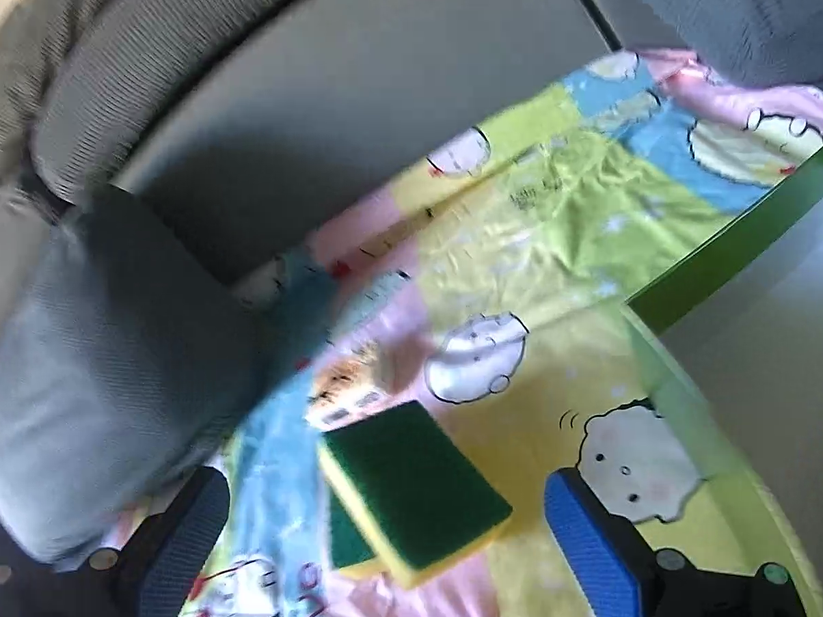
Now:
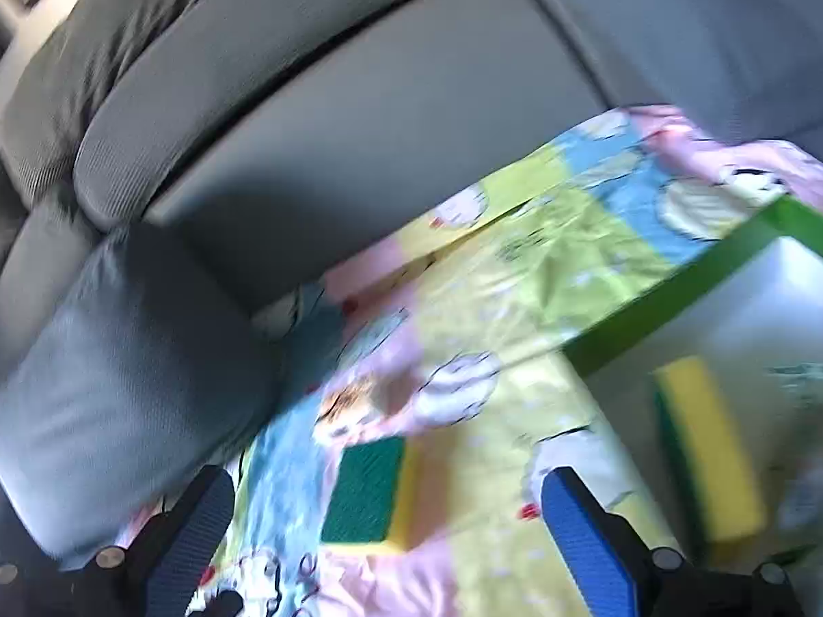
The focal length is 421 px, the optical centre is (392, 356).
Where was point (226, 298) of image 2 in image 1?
[202, 268]
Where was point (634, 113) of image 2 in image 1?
[644, 55]
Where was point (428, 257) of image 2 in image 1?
[427, 210]
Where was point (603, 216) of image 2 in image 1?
[628, 159]
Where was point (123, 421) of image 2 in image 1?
[96, 416]
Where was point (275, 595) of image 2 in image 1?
[275, 612]
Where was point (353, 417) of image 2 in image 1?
[353, 397]
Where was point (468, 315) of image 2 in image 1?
[481, 271]
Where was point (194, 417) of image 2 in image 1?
[171, 405]
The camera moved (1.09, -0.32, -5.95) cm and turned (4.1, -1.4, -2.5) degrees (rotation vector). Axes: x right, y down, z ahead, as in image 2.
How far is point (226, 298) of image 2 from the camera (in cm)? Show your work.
In image 1: (202, 268)
Lens distortion: too large to triangulate
Depth ≈ 51.4 cm
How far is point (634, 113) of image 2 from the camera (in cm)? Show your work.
In image 1: (644, 55)
Lens distortion: too large to triangulate
Depth ≈ 41.0 cm
